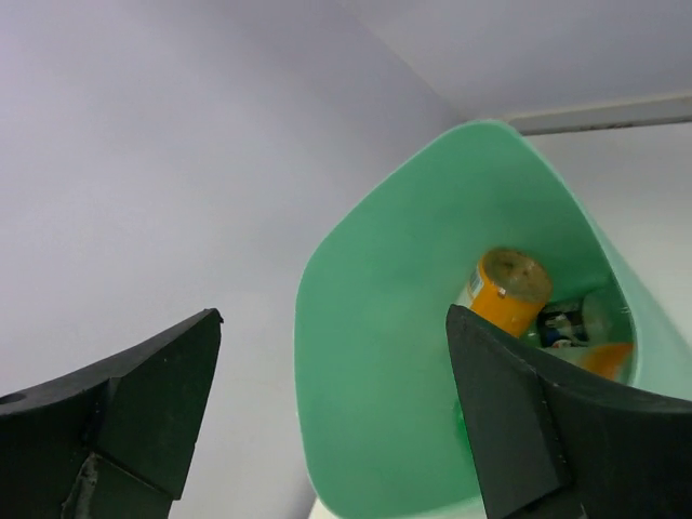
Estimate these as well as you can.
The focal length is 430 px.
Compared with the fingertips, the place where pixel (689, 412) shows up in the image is lower.
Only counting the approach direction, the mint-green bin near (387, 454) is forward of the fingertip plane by 12 millimeters.
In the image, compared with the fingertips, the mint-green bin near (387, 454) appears lower.
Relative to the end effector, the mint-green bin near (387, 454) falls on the right.
